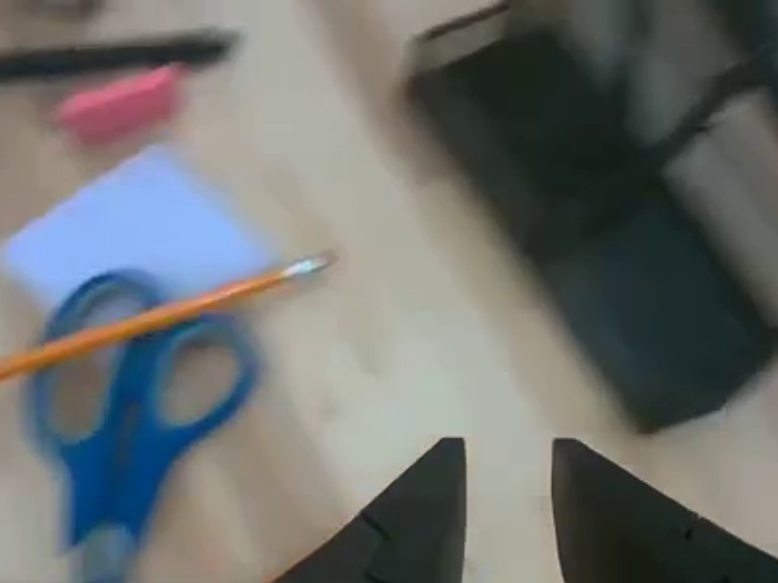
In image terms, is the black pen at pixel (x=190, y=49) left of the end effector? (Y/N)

Y.

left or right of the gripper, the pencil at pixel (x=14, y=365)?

left

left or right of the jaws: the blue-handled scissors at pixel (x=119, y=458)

left

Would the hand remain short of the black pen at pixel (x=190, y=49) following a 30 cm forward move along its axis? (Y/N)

N.

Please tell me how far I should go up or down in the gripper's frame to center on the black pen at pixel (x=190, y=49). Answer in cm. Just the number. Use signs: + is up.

8.5

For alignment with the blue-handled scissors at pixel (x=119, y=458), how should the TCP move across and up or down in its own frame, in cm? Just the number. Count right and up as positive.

[-13.0, -5.9]

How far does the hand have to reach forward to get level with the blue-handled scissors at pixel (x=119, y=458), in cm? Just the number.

10.1

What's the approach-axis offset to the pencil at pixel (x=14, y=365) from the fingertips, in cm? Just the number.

10.1

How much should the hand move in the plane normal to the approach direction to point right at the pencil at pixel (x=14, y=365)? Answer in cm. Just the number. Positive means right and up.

[-15.9, -2.3]

